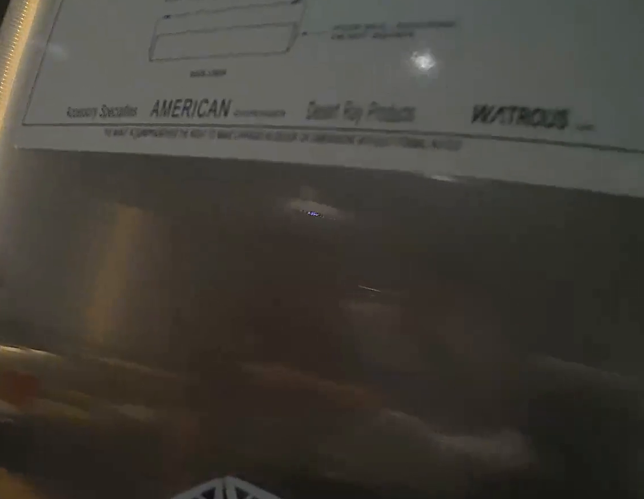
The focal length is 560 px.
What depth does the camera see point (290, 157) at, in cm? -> It's about 14.1 centimetres away.
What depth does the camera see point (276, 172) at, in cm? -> It's about 14.2 centimetres away.
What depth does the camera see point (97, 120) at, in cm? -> It's about 17.3 centimetres away.
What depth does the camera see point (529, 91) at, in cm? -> It's about 12.3 centimetres away.
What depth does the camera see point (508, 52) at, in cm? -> It's about 12.7 centimetres away.
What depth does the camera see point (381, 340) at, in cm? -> It's about 12.0 centimetres away.
